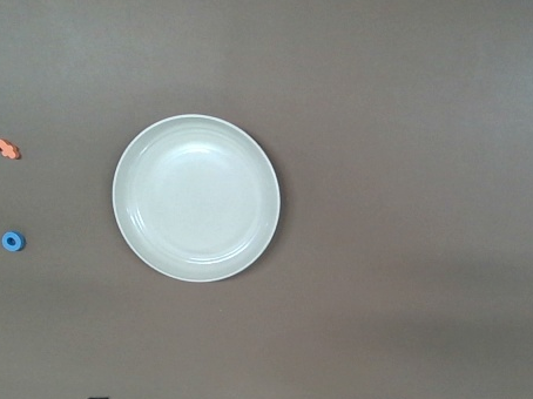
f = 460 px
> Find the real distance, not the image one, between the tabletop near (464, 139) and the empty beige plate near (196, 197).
325 mm
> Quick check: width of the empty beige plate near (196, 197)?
202 mm
